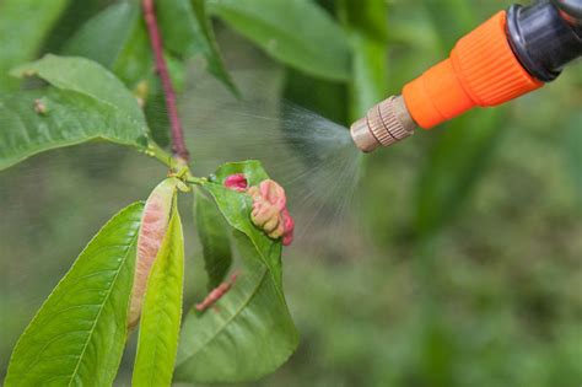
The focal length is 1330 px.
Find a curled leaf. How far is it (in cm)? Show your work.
Position in the image: (151, 241)
Opposite edges: (129, 327), (167, 178)
Apparent size = √((167 - 129)² + (327 - 178)²) = 154 px
Physical size ≈ 5.2 cm
Distance = focal length × physical size / apparent size = 1330 × 5.2 / 154 = 44.9 cm
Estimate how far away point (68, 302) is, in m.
0.448
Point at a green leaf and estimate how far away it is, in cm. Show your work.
Position in the image: (244, 306)
Opposite edges: (232, 380), (254, 161)
Apparent size = √((254 - 232)² + (380 - 161)²) = 220 px
Physical size ≈ 8.3 cm
Distance = focal length × physical size / apparent size = 1330 × 8.3 / 220 = 50.2 cm
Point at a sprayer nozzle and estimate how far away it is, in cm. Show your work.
Position in the image: (383, 124)
Opposite edges: (354, 141), (407, 111)
Apparent size = √((407 - 354)² + (141 - 111)²) = 61 px
Physical size ≈ 2.2 cm
Distance = focal length × physical size / apparent size = 1330 × 2.2 / 61 = 48.0 cm
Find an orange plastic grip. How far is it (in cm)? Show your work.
Position in the image: (469, 76)
Opposite edges: (409, 111), (512, 52)
Apparent size = √((512 - 409)² + (111 - 52)²) = 119 px
Physical size ≈ 4.2 cm
Distance = focal length × physical size / apparent size = 1330 × 4.2 / 119 = 46.9 cm
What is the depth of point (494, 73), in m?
0.467
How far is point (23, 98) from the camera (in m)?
0.504
